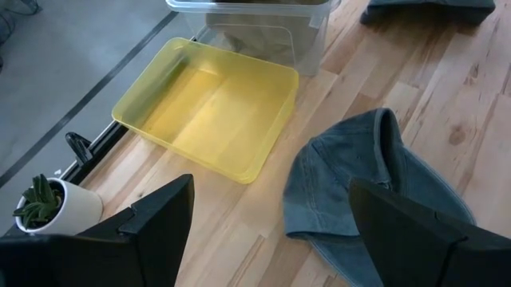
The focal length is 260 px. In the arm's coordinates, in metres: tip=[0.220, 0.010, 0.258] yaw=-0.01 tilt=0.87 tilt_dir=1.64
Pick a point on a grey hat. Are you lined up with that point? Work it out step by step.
Grey hat: at (359, 151)
Spot straight below the gripper: (285, 259)
Offset right in the image ~ 0.115 m
Offset up in the image ~ 0.141 m
Image right, in the arm's axes = (cos(yaw), sin(yaw)) = (cos(-0.01), sin(-0.01)) = (1.000, -0.010)
Image up, in the arm's axes = (-sin(yaw), cos(yaw)) = (0.010, 1.000)
Move = offset right * image right + offset up * image up = 0.115 * (1.000, -0.010) + 0.141 * (0.010, 1.000) = (0.116, 0.140) m
Target = tip + move = (0.220, 0.010) + (0.116, 0.140) = (0.336, 0.150) m
Length of the move = sqrt(0.116**2 + 0.140**2) = 0.182 m
Lined up (within 0.02 m)? 0.182 >= 0.02, so no
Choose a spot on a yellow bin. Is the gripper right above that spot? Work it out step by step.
Yellow bin: at (206, 103)
Spot straight below the gripper: (285, 259)
Offset right in the image ~ -0.129 m
Offset up in the image ~ 0.265 m
Image right, in the arm's axes = (cos(yaw), sin(yaw)) = (cos(-0.01), sin(-0.01)) = (1.000, -0.010)
Image up, in the arm's axes = (-sin(yaw), cos(yaw)) = (0.010, 1.000)
Move = offset right * image right + offset up * image up = -0.129 * (1.000, -0.010) + 0.265 * (0.010, 1.000) = (-0.126, 0.266) m
Target = tip + move = (0.220, 0.010) + (-0.126, 0.266) = (0.094, 0.276) m
Length of the move = sqrt((-0.126)**2 + 0.266**2) = 0.294 m
Lined up (within 0.02 m)? 0.294 >= 0.02, so no
